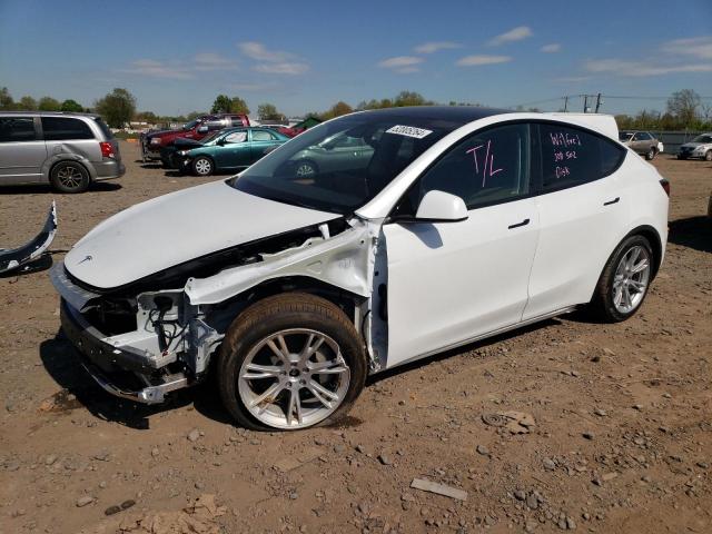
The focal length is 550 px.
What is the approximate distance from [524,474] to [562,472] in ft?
0.63

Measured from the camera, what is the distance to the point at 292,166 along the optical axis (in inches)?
152

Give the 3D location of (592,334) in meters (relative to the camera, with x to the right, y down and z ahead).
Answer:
(1.84, 0.52, 4.29)

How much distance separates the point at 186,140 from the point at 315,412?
15.0 meters

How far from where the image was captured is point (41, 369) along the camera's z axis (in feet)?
11.9

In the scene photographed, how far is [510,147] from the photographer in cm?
355

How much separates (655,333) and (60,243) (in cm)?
678

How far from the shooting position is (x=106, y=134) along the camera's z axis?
39.0 ft

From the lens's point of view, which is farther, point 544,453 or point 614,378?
point 614,378

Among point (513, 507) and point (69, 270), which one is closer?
point (513, 507)

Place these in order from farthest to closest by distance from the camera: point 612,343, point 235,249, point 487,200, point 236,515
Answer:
point 612,343
point 487,200
point 235,249
point 236,515

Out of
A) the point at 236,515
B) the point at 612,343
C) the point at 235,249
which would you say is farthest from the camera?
the point at 612,343

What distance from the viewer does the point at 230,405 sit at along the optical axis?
9.41 ft

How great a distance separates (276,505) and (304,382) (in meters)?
0.66

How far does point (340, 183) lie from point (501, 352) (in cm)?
169

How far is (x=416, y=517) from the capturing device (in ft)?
7.95

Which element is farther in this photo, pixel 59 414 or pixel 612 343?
pixel 612 343

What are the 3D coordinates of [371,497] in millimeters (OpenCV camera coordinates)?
(69, 1065, 2545)

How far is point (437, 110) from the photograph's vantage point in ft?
12.7

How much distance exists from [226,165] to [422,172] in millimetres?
14130

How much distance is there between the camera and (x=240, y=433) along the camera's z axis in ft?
9.84

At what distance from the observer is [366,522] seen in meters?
2.40

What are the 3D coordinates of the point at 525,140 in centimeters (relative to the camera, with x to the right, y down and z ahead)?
(112, -83, 364)
